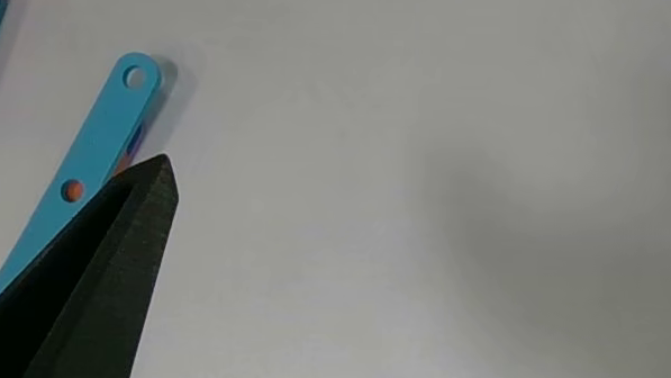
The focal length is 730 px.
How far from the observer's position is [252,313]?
0.274 meters

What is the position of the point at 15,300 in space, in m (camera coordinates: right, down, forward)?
(-0.039, 0.014, 0.093)

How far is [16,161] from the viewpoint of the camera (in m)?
0.312

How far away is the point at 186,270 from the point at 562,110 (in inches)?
6.02

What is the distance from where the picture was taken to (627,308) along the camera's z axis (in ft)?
0.793

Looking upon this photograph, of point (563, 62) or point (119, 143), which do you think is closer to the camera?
point (563, 62)

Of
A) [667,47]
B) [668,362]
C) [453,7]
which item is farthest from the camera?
[453,7]

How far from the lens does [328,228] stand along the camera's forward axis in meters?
0.273

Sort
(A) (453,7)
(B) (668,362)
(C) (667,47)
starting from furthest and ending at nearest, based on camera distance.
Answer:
(A) (453,7) > (C) (667,47) > (B) (668,362)

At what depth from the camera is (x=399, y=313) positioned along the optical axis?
0.856 ft

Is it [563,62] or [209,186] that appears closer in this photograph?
[563,62]

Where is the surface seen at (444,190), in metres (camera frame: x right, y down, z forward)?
(0.040, 0.001, 0.265)

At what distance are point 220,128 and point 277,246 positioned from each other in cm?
5.3

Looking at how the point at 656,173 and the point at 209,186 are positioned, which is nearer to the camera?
the point at 656,173

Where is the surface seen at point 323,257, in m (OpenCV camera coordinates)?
(-0.004, 0.025, 0.272)

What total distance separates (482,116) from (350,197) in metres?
0.057

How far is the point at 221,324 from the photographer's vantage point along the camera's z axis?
277mm

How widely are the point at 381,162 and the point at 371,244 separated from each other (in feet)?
0.101

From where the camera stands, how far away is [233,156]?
0.288 m

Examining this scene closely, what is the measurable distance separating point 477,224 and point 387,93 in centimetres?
6.0

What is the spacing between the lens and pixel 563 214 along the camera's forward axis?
25.3 cm

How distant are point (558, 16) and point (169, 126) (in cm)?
15.6

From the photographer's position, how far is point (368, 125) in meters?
0.277
